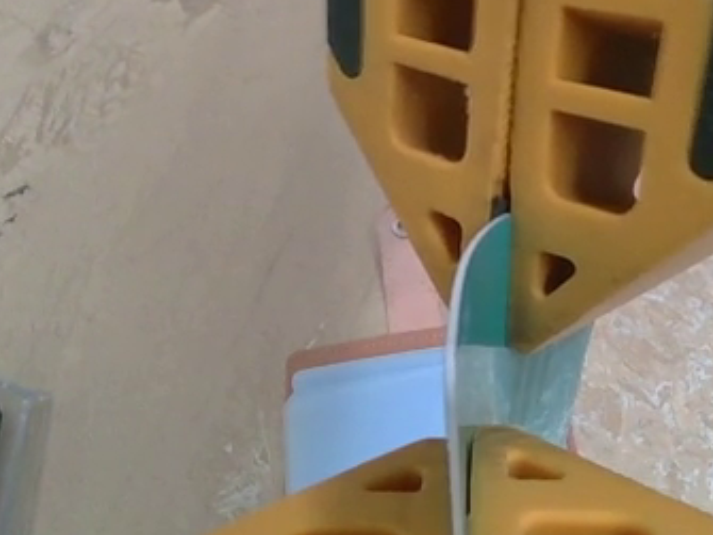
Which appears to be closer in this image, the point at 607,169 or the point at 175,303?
the point at 607,169

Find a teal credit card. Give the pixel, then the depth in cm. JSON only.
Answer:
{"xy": [499, 352], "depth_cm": 9.9}

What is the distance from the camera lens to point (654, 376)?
306mm

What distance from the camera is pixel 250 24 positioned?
449 mm

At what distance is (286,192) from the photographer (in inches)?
15.10

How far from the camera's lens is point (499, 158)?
91 millimetres

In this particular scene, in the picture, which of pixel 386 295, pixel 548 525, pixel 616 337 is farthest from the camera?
pixel 386 295

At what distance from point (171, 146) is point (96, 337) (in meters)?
0.102

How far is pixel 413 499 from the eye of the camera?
0.078m

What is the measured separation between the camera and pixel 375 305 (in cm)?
34.5

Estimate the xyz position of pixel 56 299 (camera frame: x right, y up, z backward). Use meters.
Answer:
(-0.128, -0.013, -0.377)

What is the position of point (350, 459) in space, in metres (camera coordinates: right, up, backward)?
(-0.001, -0.066, -0.304)

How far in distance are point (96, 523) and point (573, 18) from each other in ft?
0.957

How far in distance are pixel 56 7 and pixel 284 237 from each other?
0.229m

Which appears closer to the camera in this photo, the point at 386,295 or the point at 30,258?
the point at 386,295

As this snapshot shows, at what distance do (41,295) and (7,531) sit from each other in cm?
10.0

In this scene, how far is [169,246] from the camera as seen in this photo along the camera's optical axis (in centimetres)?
38.1

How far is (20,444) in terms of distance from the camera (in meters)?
0.342
